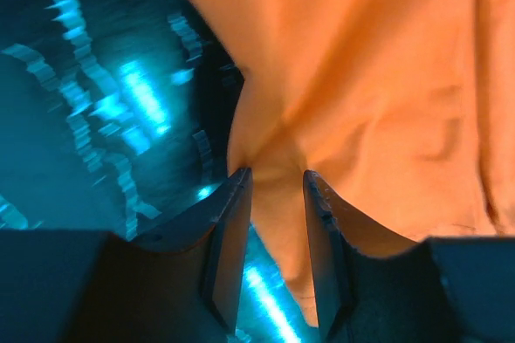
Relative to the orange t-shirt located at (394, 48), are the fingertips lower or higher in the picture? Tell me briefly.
In the picture, the fingertips appear lower than the orange t-shirt located at (394, 48).
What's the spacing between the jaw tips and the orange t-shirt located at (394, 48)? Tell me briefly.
0.078 m in a straight line.
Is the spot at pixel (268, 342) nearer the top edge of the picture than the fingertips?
No.
